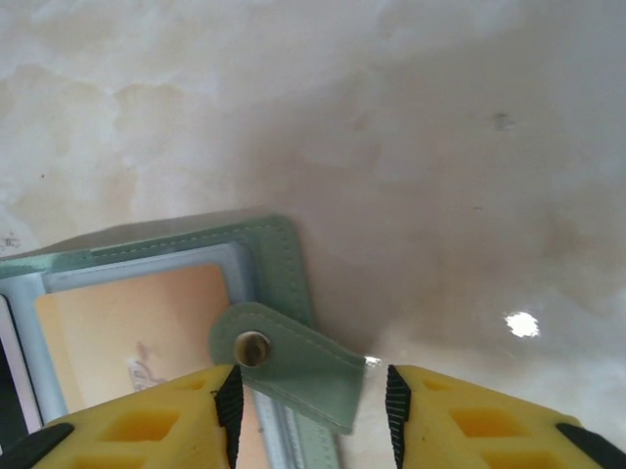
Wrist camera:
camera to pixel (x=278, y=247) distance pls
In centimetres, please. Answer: 10.6 centimetres
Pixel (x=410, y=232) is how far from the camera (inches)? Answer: 3.9 inches
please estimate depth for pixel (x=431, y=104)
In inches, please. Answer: 3.7 inches
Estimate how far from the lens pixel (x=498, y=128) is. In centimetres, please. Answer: 9.2 centimetres
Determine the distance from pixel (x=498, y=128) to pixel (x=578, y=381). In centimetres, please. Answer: 7.1 centimetres
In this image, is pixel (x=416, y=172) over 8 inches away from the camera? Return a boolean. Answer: false
